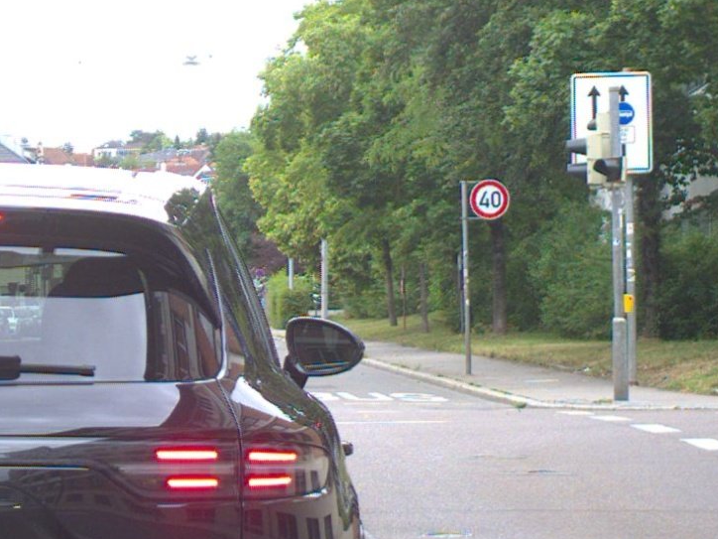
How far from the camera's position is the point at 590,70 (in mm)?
45013

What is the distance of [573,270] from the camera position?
2911 inches

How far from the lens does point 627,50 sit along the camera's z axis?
147ft

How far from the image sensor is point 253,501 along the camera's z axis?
6572 millimetres

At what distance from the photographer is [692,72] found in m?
46.6

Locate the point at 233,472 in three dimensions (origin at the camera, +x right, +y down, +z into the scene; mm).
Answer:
(-244, 392, 6604)

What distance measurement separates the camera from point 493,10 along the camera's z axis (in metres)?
57.2

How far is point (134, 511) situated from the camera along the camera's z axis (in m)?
6.46

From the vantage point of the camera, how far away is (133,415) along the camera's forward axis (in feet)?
21.4

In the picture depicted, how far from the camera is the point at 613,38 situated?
148 feet
